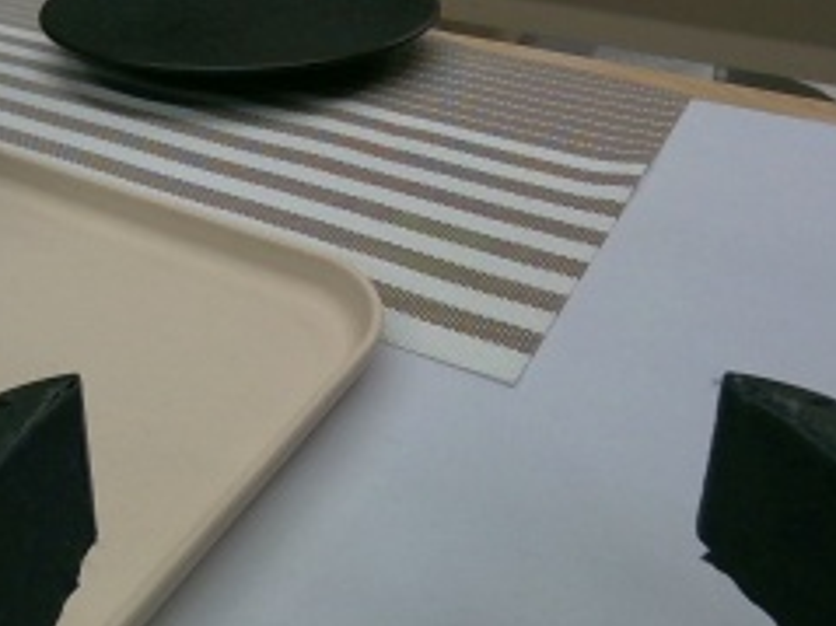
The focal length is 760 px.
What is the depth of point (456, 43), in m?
0.424
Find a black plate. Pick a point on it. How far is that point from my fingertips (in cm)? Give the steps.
Where the fingertips would meet: at (390, 417), depth ≈ 11.2 cm
Black plate: at (243, 15), depth ≈ 42.4 cm
Ahead = object depth - fingertip depth = 42.4 - 11.2 = 31.2 cm
Right of the fingertips ≈ -5.7 cm
Down from the fingertips ≈ -20.2 cm
Distance = √(ahead² + right² + down²) = √(31.2² + (-5.7)² + (-20.2)²) = 37.6 cm
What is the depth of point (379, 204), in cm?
28.0
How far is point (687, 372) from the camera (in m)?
0.212
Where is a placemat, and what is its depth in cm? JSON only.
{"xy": [452, 173], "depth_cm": 30.0}
